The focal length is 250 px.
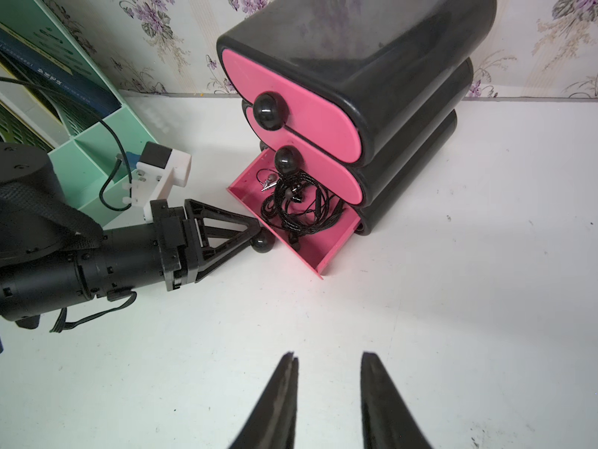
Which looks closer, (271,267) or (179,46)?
(271,267)

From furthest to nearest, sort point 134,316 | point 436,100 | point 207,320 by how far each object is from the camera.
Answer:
point 134,316
point 207,320
point 436,100

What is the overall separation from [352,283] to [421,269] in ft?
0.27

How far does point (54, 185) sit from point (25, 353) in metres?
0.28

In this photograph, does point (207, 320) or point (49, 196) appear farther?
point (207, 320)

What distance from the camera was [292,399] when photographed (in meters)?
0.09

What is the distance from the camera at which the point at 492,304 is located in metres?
0.25

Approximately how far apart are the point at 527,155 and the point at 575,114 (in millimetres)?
107

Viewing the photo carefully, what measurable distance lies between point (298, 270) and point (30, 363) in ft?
1.11

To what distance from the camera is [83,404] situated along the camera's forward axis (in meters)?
0.30

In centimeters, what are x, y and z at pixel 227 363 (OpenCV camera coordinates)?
(-7.6, 14.1, 28.3)

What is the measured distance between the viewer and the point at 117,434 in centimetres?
27.7

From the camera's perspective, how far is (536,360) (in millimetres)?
216

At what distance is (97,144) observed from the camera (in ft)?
1.32

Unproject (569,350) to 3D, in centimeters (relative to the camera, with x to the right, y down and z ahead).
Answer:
(25.6, 11.2, 21.3)

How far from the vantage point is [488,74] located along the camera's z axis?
379 millimetres

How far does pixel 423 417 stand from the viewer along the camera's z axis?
8.66 inches
